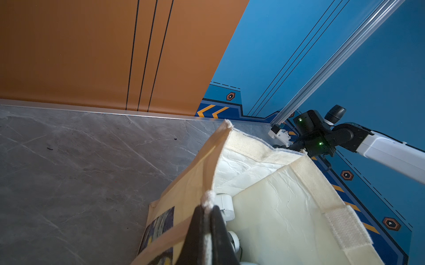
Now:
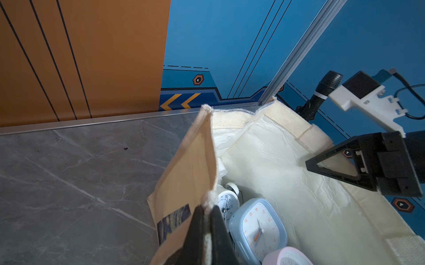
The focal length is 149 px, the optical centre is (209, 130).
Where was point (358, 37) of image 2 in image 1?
[358, 83]
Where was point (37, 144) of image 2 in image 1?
[117, 123]
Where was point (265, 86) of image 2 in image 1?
[278, 111]
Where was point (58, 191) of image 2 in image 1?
[133, 159]
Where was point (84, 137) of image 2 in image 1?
[147, 124]
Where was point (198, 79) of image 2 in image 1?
[230, 95]
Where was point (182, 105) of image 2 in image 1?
[212, 114]
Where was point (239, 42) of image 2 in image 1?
[266, 73]
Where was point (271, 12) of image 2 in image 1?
[293, 55]
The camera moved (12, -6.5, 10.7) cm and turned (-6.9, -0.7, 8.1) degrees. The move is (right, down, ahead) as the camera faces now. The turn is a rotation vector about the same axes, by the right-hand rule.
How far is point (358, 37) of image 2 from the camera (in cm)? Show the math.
Same point in image 1: (358, 83)
Lens distortion: small, but non-square pixels can throw off triangulation
Estimated depth ≈ 58.9 cm
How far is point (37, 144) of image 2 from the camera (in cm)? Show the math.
Same point in image 1: (117, 123)
Lens distortion: small
With the camera's turn undone = (117, 123) rotated by (6.9, 0.7, -8.1) degrees = (117, 118)
Disparity in x = 117 - 37 = 80 px
Pixels from centre = 117 - 209 = -92 px
Depth = (focal length * move right - pixels from centre * move ahead) / disparity = (149 * 12 - (-92) * 10.7) / 80 = (1788 - (-984.4)) / 80 = 2772.4 / 80 = 34.7 cm
